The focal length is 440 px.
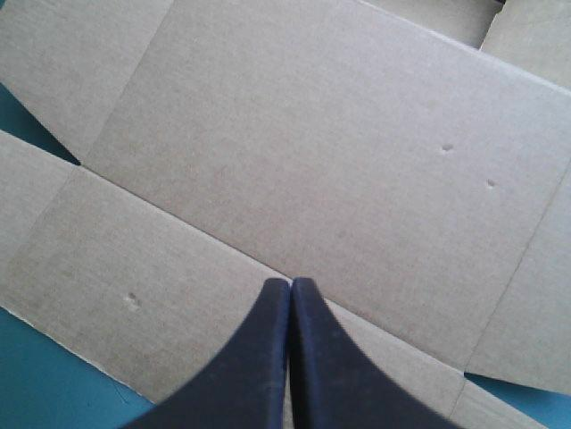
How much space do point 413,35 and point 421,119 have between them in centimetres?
5.9

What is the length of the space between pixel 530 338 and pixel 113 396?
25.6 cm

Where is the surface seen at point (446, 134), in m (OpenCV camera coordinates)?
(0.107, -0.039, 0.293)

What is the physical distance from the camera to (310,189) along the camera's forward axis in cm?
30.0

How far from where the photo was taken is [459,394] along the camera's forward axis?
0.27 m

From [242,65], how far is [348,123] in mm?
86

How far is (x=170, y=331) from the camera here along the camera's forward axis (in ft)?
0.93

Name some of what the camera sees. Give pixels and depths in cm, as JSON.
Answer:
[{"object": "flat lid", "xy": [304, 170], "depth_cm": 30.2}]

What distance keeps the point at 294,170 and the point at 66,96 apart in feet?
0.60

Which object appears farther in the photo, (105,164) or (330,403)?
(105,164)

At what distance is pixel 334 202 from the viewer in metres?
0.30

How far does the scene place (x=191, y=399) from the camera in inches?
2.59

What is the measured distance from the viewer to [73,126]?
1.085 feet

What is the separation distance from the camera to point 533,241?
11.07 inches

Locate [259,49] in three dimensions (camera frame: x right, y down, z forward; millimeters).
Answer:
(-18, -102, 314)

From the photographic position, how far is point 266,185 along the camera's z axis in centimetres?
30.7

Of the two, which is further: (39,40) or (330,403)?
(39,40)
